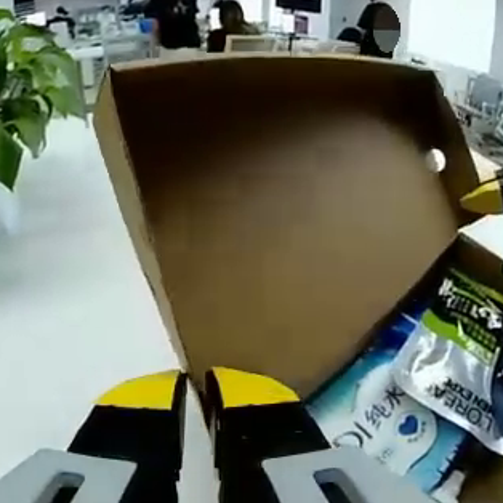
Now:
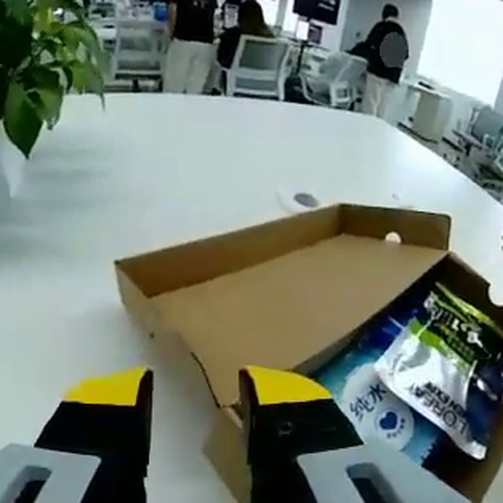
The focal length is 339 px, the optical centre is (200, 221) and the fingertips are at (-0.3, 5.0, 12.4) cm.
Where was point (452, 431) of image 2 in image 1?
[477, 430]
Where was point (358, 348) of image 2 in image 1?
[370, 351]
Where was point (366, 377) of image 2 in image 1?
[380, 381]
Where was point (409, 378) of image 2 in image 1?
[427, 378]
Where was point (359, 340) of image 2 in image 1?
[372, 342]
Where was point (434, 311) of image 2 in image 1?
[450, 299]
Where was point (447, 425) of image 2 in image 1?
[471, 423]
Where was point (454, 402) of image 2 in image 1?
[477, 398]
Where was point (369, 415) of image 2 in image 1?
[386, 422]
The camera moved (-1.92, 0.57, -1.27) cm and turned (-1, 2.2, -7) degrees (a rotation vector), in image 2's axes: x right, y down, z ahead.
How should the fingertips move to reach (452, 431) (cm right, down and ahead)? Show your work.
In image 1: (477, 430)
Lens distortion: noticeable, but triangulation still works here
Corrected for the turn = (477, 430) rotated by (1, -2.2, 7) degrees = (427, 446)
Shift in x = 427 - 452 = -25 px
Pixels from centre = 427 - 200 = 227 px
Depth = (focal length · move right - pixels from centre · move ahead) / shift = (339 · (-1.92) - 227 · (-1.27)) / (-25) = (-650.88 - (-288.29)) / (-25) = -362.59 / (-25) = 14.5 cm
Right of the camera ≈ 16.9 cm
Down from the camera ≈ 14.1 cm
Offset = (right, down, depth) - fingertips = (16.9, 14.1, 14.5) - (-0.3, 5.0, 12.4) = (17.2, 9.1, 2.1) cm
Between the fingers? no
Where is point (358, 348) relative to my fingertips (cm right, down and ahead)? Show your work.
In image 1: (370, 351)
Lens distortion: noticeable, but triangulation still works here
Corrected for the turn = (370, 351) rotated by (1, -2.2, 7) degrees = (337, 361)
Shift in x = 337 - 358 = -21 px
Pixels from centre = 337 - 200 = 137 px
Depth = (focal length · move right - pixels from centre · move ahead) / shift = (339 · (-1.92) - 137 · (-1.27)) / (-21) = (-650.88 - (-173.99)) / (-21) = -476.89 / (-21) = 22.7 cm
Right of the camera ≈ 12.1 cm
Down from the camera ≈ 9.7 cm
Offset = (right, down, depth) - fingertips = (12.1, 9.7, 22.7) - (-0.3, 5.0, 12.4) = (12.4, 4.7, 10.3) cm
Between the fingers? no
